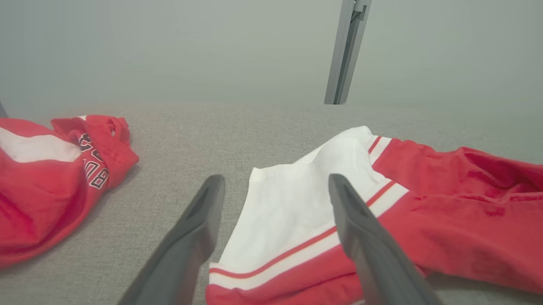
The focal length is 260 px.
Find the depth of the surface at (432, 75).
734 mm.

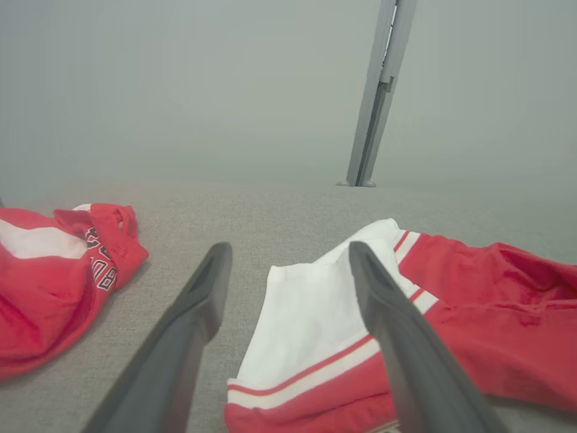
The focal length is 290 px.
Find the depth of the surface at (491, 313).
204 mm.

